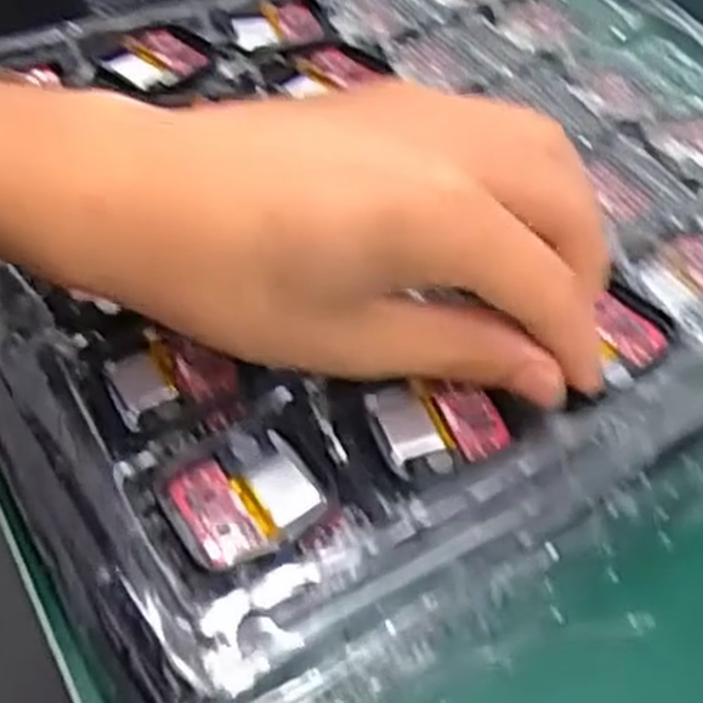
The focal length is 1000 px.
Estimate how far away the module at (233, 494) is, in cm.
26.7
